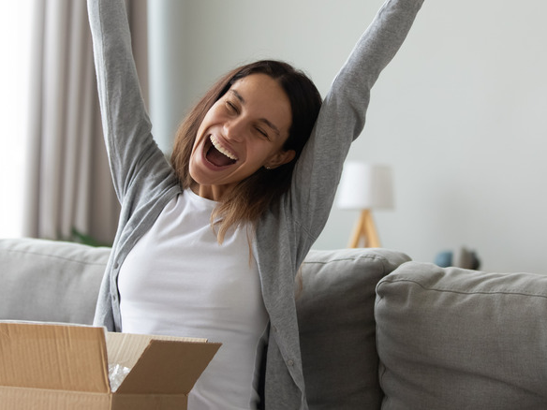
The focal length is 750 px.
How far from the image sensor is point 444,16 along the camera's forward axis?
3.66 m

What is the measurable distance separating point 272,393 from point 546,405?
44 centimetres

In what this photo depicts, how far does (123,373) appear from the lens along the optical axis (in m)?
0.97

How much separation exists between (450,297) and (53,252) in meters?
0.98

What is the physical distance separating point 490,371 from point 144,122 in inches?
31.3

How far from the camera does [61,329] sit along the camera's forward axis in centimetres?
86

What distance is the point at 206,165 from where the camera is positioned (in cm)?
136

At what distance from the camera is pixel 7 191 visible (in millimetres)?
3716

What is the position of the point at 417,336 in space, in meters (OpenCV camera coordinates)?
(0.24, 0.22, 1.26)

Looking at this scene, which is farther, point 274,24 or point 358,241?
point 274,24

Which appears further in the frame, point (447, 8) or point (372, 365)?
point (447, 8)

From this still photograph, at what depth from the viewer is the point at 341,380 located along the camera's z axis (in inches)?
52.9

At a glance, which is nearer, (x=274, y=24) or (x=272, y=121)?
(x=272, y=121)

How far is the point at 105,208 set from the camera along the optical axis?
13.5ft

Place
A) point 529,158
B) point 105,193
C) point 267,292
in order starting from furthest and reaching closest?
1. point 105,193
2. point 529,158
3. point 267,292

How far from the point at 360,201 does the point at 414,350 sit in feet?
7.23

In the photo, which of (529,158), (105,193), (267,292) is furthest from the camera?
(105,193)

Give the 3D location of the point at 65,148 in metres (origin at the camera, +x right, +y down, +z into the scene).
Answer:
(-1.08, -0.29, 3.89)

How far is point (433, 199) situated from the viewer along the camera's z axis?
368 cm

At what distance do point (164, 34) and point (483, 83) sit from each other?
2022 mm

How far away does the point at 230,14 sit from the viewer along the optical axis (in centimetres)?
437

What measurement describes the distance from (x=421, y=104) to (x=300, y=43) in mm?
802

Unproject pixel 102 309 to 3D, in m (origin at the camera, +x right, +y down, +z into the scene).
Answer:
(-0.32, 0.20, 1.40)
